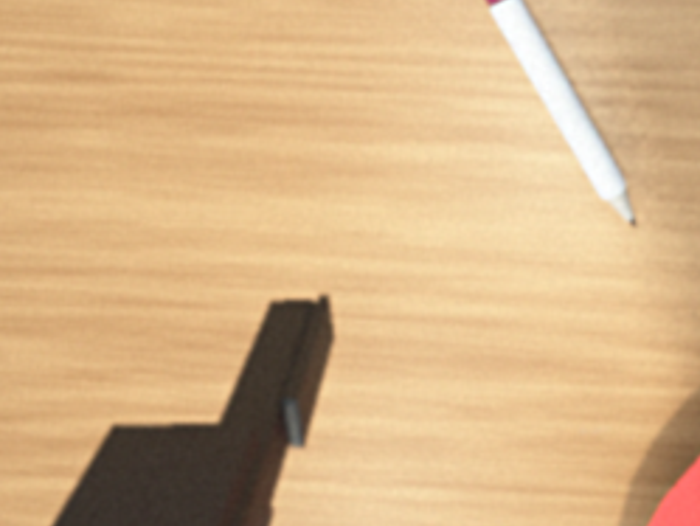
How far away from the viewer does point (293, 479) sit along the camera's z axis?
0.313 meters

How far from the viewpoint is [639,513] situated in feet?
0.947

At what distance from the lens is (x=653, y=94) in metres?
0.197

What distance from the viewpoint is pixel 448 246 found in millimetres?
240

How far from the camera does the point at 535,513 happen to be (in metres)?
0.299

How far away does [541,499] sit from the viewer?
11.58 inches

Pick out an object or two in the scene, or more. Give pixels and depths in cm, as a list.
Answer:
- pen (552, 85): 19.4 cm
